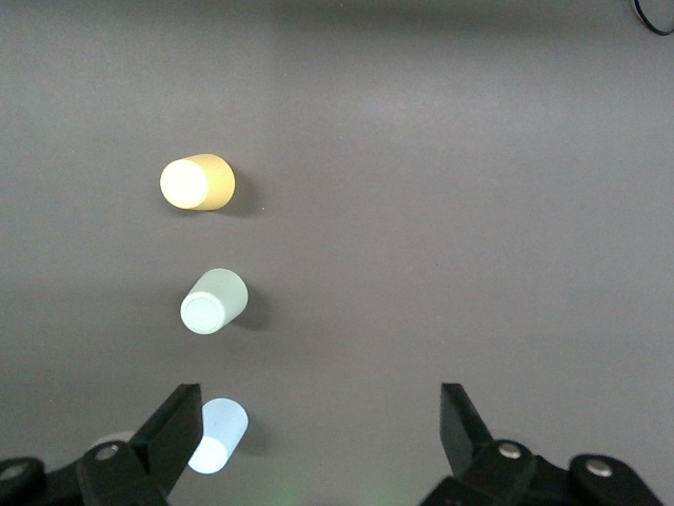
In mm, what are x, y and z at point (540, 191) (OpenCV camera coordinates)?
(277, -87, 560)

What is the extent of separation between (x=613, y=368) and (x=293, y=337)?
1.603 feet

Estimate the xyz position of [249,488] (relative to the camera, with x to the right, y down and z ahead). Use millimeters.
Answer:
(-147, 379, 656)

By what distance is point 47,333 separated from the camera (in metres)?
0.599

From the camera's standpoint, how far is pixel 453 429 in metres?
0.131

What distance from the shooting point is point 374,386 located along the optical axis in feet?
2.032

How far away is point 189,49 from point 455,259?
0.453 m

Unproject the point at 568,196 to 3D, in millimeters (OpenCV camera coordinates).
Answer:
(317, -80, 561)

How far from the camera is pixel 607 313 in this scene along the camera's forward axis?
0.597 meters

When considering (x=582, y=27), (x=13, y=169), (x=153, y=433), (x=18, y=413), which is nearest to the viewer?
(x=153, y=433)

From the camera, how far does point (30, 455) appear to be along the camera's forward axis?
639 mm

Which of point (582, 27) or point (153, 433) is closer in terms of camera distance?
point (153, 433)

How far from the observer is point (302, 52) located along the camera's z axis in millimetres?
521

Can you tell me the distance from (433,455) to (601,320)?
330 millimetres

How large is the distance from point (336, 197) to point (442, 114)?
17.9 centimetres

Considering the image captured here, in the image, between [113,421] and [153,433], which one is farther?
[113,421]

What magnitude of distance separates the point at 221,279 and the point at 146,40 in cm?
32.2

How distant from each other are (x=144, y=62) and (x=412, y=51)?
0.346m

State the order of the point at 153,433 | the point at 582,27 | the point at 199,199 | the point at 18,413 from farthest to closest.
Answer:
the point at 18,413 → the point at 582,27 → the point at 199,199 → the point at 153,433

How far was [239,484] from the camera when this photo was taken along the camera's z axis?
0.654m

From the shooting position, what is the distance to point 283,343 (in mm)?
604

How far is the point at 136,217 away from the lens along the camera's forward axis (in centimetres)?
56.5

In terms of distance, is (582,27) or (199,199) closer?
(199,199)
